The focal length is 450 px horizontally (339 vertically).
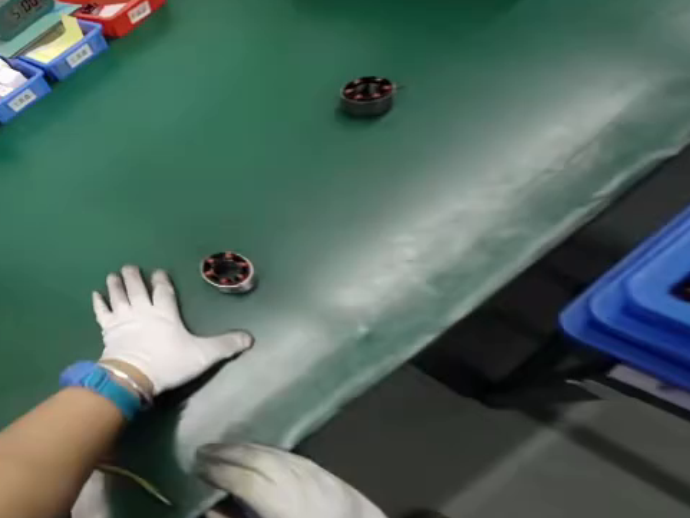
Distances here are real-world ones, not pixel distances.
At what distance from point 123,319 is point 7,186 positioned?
36.3 cm

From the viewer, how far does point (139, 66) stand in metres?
0.700

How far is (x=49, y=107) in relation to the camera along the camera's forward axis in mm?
635

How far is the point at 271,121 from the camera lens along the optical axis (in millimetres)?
724

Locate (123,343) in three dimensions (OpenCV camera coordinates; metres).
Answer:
(-0.173, 0.120, 0.448)

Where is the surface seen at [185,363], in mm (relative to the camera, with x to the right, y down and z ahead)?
(-113, 127, 436)

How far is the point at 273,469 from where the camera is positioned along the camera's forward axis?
401 mm

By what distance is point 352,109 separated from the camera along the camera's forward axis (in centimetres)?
59.6

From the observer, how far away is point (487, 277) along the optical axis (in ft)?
1.695

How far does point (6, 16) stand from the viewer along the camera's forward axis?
0.587 meters

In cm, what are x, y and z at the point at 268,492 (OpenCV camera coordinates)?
(-4.9, 20.7, 39.0)

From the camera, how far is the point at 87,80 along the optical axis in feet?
2.176

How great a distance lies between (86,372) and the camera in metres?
0.378
